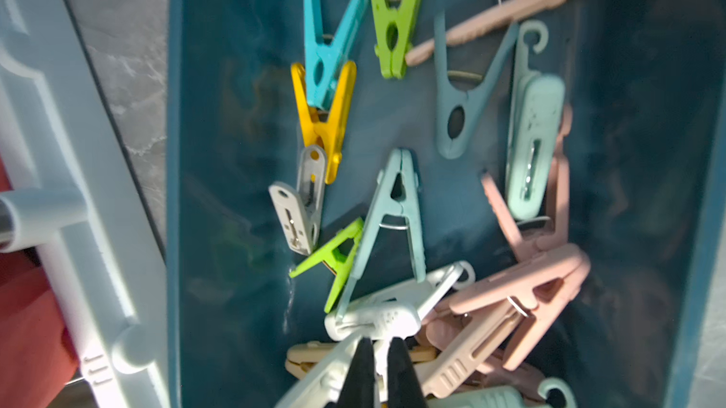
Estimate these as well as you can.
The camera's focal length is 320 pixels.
> You're looking through the wrist camera. How would you move to aim straight at the white clothespin near (308, 394)? A rough figure will do.
left 3 centimeters, down 4 centimeters
> How far is the white clothespin near (308, 394) in front of your fingers, counting only the direction they point? A rough figure will do.
1 centimeter
